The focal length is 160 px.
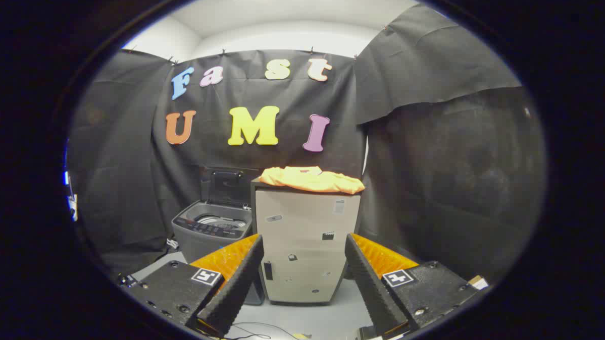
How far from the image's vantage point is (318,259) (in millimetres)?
559

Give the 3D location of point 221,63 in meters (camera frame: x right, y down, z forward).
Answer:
(-0.705, -1.048, 0.946)

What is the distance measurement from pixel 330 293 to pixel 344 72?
1716mm

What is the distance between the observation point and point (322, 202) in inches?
20.58

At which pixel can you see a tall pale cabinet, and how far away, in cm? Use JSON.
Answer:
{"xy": [306, 246], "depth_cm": 54.8}

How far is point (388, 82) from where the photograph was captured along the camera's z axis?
616 millimetres

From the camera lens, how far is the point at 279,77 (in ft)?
3.362

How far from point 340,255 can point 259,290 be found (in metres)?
0.492

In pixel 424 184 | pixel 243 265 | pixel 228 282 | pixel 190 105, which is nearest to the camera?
pixel 228 282

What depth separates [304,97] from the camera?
1059 mm

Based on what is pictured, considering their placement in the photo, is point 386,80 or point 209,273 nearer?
point 209,273

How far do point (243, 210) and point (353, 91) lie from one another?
1175 millimetres

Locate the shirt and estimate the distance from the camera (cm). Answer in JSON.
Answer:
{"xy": [311, 180], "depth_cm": 55.0}

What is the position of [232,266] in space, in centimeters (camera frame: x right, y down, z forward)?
(-5.0, 7.6, 8.5)

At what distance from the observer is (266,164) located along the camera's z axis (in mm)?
1113

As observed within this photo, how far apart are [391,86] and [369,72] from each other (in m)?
0.324

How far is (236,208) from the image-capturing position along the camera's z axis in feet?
2.448

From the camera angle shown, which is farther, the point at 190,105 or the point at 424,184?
the point at 190,105

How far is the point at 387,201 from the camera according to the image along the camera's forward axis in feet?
2.701

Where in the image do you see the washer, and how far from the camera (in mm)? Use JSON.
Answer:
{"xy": [210, 236], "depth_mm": 472}
